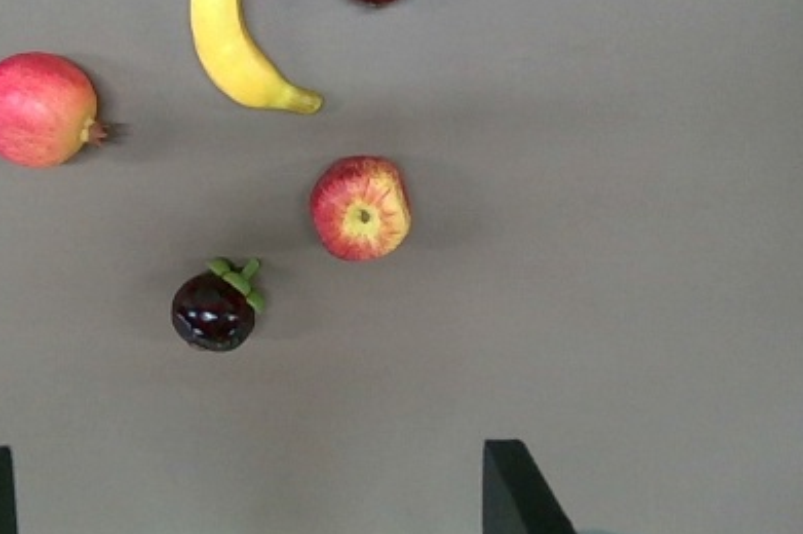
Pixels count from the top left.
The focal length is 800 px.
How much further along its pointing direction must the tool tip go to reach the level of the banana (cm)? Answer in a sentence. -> It's 38 cm.
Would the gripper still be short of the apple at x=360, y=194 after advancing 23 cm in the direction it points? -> Yes.
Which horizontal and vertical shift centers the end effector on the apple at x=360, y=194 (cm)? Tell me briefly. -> Roughly 5 cm right and 1 cm up.
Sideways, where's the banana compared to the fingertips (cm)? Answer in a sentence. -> That's 4 cm left.
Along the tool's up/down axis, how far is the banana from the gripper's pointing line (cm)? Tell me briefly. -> Approximately 9 cm up.
